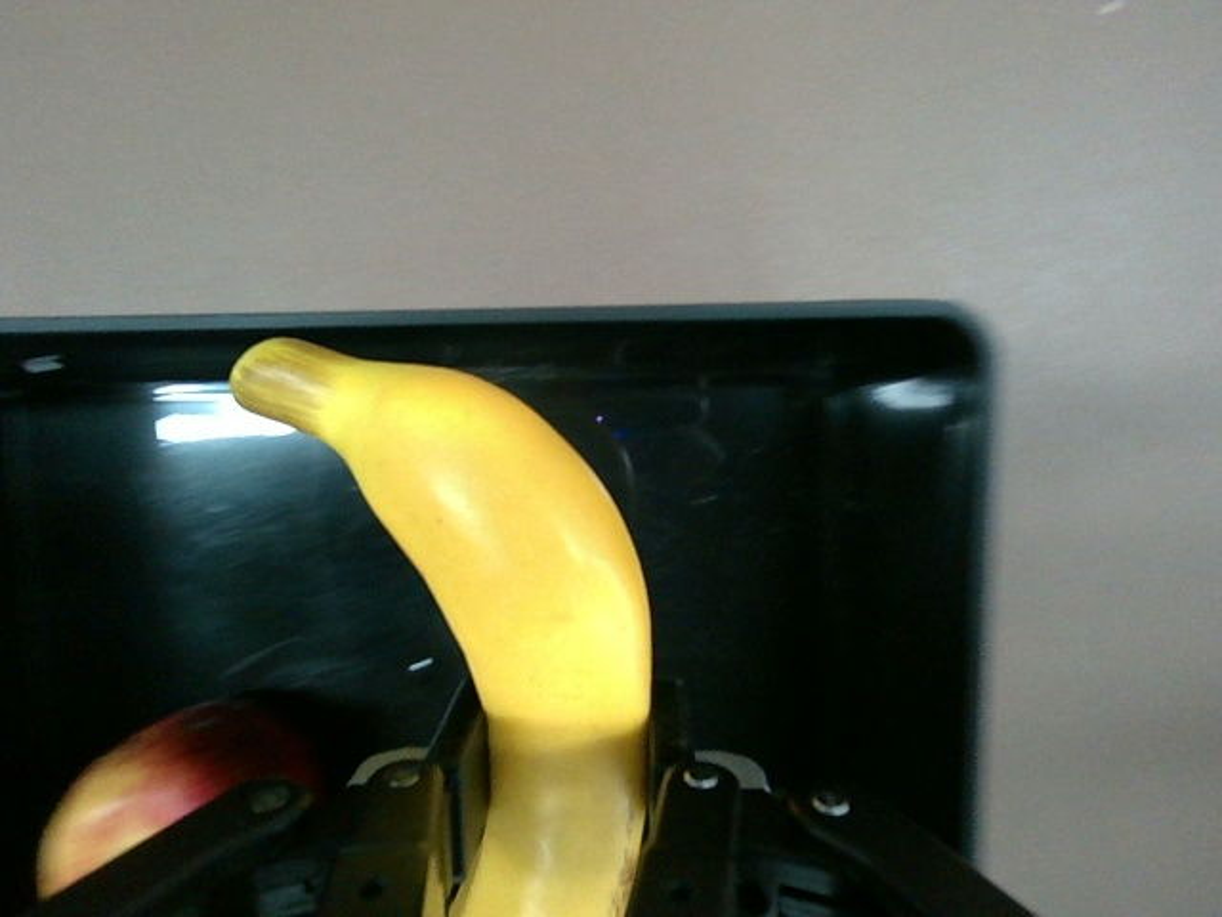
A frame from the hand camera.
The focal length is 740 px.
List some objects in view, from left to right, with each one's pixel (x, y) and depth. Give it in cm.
1. red apple: [176, 765]; 22.1 cm
2. black plastic tray: [799, 488]; 26.6 cm

